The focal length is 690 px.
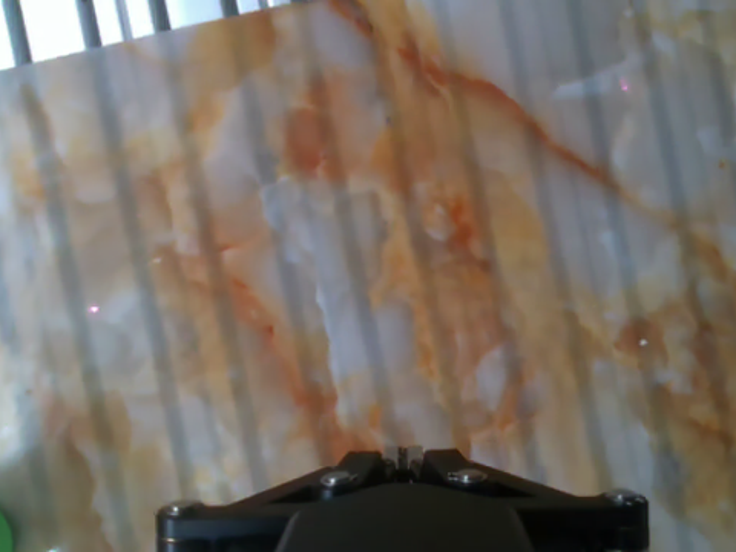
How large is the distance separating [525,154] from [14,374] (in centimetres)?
31.8

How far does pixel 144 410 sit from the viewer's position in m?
0.407

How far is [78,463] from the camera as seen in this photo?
40.7 centimetres

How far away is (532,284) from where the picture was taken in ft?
1.338

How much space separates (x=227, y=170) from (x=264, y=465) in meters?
0.171

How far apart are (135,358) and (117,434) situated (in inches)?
1.75

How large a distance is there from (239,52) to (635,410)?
0.315m

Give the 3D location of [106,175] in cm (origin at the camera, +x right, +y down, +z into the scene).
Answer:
(-14.8, -5.7, 40.6)

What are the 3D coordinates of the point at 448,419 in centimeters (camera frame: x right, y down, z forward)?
(4.8, 8.5, 40.8)

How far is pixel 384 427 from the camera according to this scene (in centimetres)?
40.8

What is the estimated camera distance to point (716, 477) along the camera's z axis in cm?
40.9

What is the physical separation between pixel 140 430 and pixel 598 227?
29.2 centimetres

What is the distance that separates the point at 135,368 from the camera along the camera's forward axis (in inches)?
16.02

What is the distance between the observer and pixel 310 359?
16.04 inches

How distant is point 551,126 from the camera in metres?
0.408

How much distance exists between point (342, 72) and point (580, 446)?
263mm

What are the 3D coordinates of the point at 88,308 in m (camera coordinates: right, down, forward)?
(-0.158, 0.019, 0.406)

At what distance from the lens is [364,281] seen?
1.336ft
